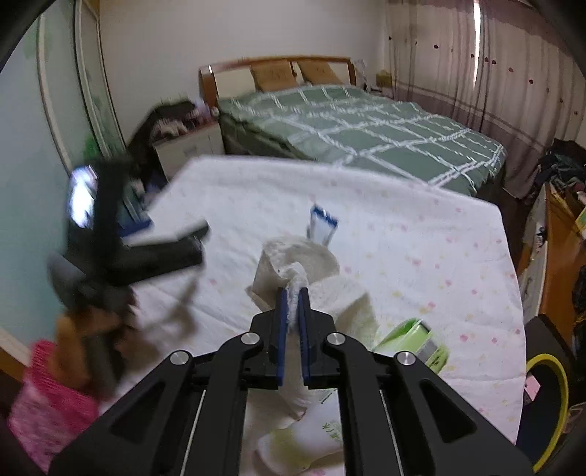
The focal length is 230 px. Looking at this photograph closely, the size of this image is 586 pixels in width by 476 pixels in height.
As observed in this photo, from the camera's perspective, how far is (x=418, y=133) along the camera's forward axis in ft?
3.713

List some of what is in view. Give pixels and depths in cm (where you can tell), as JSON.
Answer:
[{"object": "tissue", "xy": [322, 289]}, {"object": "counter", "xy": [421, 234], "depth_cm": 28.1}, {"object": "bottle", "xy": [410, 341], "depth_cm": 12.4}]

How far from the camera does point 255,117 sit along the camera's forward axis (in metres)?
1.425

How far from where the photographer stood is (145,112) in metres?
1.547

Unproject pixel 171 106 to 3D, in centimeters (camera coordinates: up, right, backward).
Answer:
(114.5, -101.9, -147.7)

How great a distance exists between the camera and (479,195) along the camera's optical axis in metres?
0.787

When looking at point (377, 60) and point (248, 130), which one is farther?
point (377, 60)

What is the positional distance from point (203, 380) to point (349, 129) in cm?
133.5

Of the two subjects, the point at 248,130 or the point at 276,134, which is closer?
the point at 276,134

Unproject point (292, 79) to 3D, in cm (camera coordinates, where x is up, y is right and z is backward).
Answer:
(167.7, 1.8, -192.4)

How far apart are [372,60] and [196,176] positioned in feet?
11.366

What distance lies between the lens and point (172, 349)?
0.191 m

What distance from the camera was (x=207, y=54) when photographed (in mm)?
1514

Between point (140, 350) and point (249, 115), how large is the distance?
1.670m

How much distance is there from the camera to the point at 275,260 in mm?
136

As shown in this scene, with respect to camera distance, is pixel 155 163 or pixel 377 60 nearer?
pixel 155 163

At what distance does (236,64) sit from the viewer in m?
1.691

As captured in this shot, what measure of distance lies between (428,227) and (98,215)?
1.256 ft
